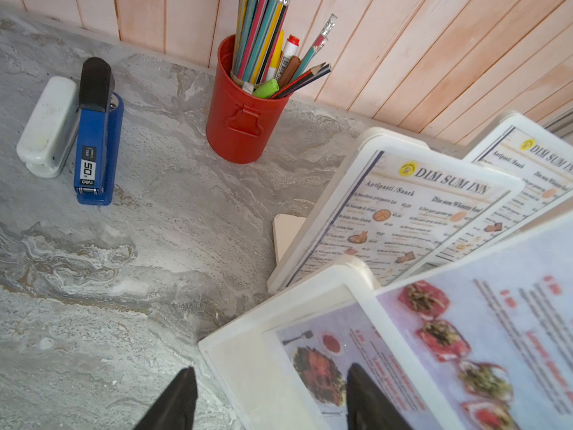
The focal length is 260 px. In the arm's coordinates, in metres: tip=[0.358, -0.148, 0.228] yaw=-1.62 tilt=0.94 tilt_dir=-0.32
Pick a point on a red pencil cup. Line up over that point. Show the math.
Red pencil cup: at (243, 114)
Spot straight below the gripper: (202, 363)
Gap right in the picture: about 0.012 m
Gap up in the picture: about 0.239 m
Picture right, in the arm's axes = (cos(yaw), sin(yaw)) = (cos(-1.62), sin(-1.62)) = (-0.049, -0.999)
Picture up, in the arm's axes = (-sin(yaw), cos(yaw)) = (0.999, -0.049)
Move = gap right * picture right + gap up * picture up = 0.012 * (-0.049, -0.999) + 0.239 * (0.999, -0.049) = (0.238, -0.024) m
New position = tip + move = (0.358, -0.148) + (0.238, -0.024) = (0.596, -0.172) m
Length of the move = sqrt(0.238^2 + (-0.024)^2) = 0.239 m
Lined up before moving (within 0.02 m)? 0.239 >= 0.02, so no
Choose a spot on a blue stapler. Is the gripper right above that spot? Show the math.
Blue stapler: at (98, 144)
Spot straight below the gripper: (202, 363)
Gap right in the picture: about -0.131 m
Gap up in the picture: about 0.197 m
Picture right, in the arm's axes = (cos(yaw), sin(yaw)) = (cos(-1.62), sin(-1.62)) = (-0.049, -0.999)
Picture up, in the arm's axes = (-sin(yaw), cos(yaw)) = (0.999, -0.049)
Move = gap right * picture right + gap up * picture up = -0.131 * (-0.049, -0.999) + 0.197 * (0.999, -0.049) = (0.203, 0.121) m
New position = tip + move = (0.358, -0.148) + (0.203, 0.121) = (0.561, -0.027) m
Length of the move = sqrt(0.203^2 + 0.121^2) = 0.236 m
Lined up (within 0.02 m)? 0.236 >= 0.02, so no
